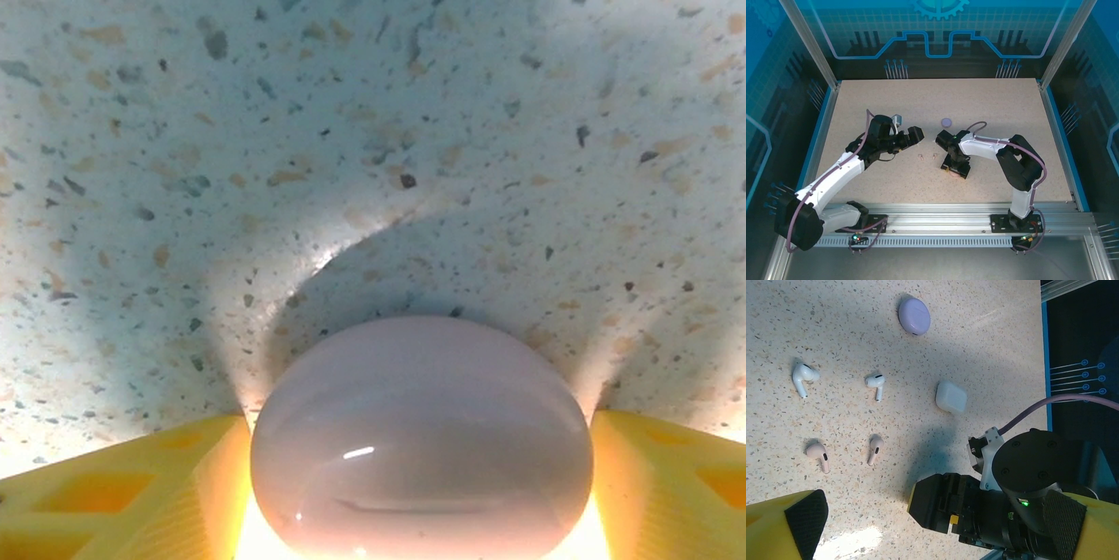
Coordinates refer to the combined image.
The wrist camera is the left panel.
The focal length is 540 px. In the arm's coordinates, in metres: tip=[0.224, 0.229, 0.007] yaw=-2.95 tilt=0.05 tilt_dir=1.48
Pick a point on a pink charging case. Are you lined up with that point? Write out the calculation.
Pink charging case: at (422, 438)
Where the gripper would land: (420, 437)
Error right in the image ≈ 0.001 m
Error up in the image ≈ 0.019 m
Image right, in the arm's axes = (cos(yaw), sin(yaw)) = (cos(-2.95), sin(-2.95)) = (-0.982, -0.190)
Image up, in the arm's axes = (-sin(yaw), cos(yaw)) = (0.190, -0.982)
Move = error right * image right + error up * image up = 0.001 * (-0.982, -0.190) + 0.019 * (0.190, -0.982) = (0.003, -0.019) m
Target = tip + move = (0.224, 0.229) + (0.003, -0.019) = (0.227, 0.210) m
Length of the move = sqrt(0.003^2 + (-0.019)^2) = 0.019 m
Lined up (within 0.02 m)? 0.019 < 0.02, so yes
